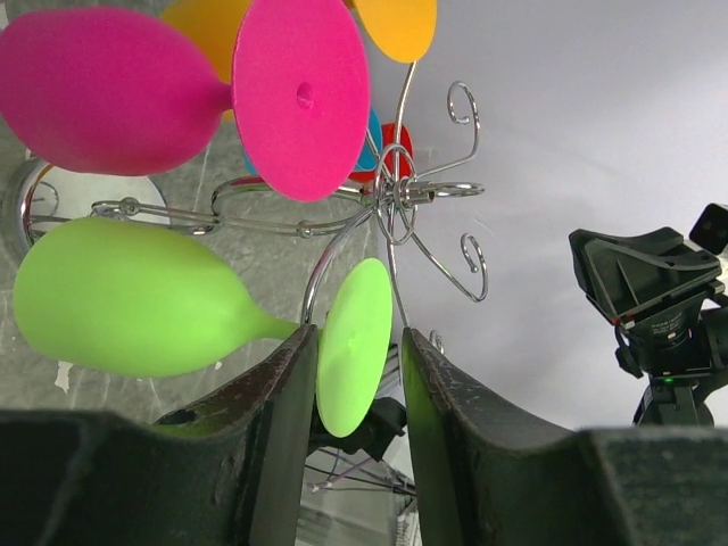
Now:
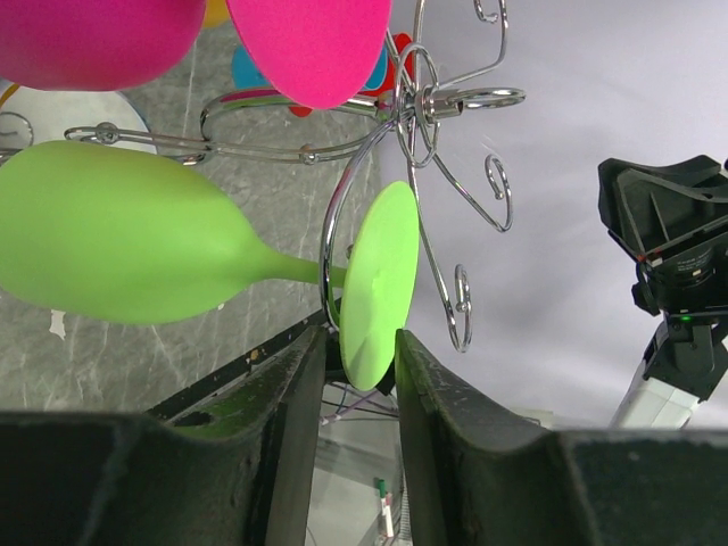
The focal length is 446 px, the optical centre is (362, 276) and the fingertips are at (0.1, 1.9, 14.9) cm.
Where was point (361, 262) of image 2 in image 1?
[337, 324]
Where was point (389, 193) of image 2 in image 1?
[363, 267]
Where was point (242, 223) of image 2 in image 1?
[240, 288]
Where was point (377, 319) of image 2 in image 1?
[354, 375]
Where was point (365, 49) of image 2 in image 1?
[346, 153]
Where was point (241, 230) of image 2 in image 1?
[238, 294]
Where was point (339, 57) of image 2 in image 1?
[323, 160]
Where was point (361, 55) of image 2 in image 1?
[342, 158]
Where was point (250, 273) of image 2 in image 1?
[246, 333]
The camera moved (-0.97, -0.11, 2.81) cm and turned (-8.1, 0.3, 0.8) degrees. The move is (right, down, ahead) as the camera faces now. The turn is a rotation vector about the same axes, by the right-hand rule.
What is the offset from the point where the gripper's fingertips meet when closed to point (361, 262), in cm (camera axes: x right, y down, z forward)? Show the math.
Same point in image 1: (337, 324)
Lens distortion: small
Corrected for the turn = (337, 324) rotated by (8.1, -0.3, -0.8) degrees = (335, 261)
Disparity in x = 335 - 361 = -26 px
Pixels from centre = 335 - 362 = -27 px
Depth = (focal length · move right - pixels from centre · move ahead) / disparity = (446 · (-0.97) - (-27) · 2.81) / (-26) = (-432.62 - (-75.87)) / (-26) = -356.75 / (-26) = 13.7 cm
Right of the camera = (x - centre x) · depth / focal length = (361 - 362) · 13.7 / 446 = 0.0 cm
Down from the camera = (y - centre y) · depth / focal length = (262 - 276) · 13.7 / 446 = -0.4 cm
Offset = (right, down, depth) - fingertips = (0.0, -0.4, 13.7) - (0.1, 1.9, 14.9) = (-0.1, -2.3, -1.2) cm
Between the fingers? no
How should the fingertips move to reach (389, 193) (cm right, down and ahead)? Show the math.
Same point in image 1: (363, 267)
Lens distortion: small
Corrected for the turn = (363, 267) rotated by (8.1, -0.3, -0.8) degrees = (360, 203)
Disparity in x = 360 - 389 = -29 px
Pixels from centre = 360 - 362 = -2 px
Depth = (focal length · move right - pixels from centre · move ahead) / disparity = (446 · (-0.97) - (-2) · 2.81) / (-29) = (-432.62 - (-5.62)) / (-29) = -427 / (-29) = 14.7 cm
Right of the camera = (x - centre x) · depth / focal length = (389 - 362) · 14.7 / 446 = 0.9 cm
Down from the camera = (y - centre y) · depth / focal length = (193 - 276) · 14.7 / 446 = -2.7 cm
Offset = (right, down, depth) - fingertips = (0.9, -2.7, 14.7) - (0.1, 1.9, 14.9) = (0.8, -4.6, -0.2) cm
Between the fingers? no
